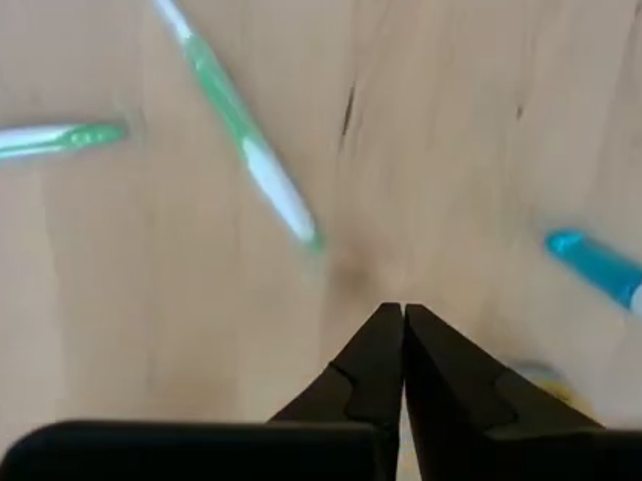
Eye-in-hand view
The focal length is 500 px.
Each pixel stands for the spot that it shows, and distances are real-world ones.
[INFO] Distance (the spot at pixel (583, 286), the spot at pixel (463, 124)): 4.9 inches
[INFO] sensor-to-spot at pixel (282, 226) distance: 10.3 inches
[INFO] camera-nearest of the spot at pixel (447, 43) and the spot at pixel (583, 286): the spot at pixel (447, 43)
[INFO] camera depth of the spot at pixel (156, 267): 10.4 inches
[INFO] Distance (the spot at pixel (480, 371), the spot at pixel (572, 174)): 8.9 inches
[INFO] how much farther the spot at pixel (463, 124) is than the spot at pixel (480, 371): 6.9 inches
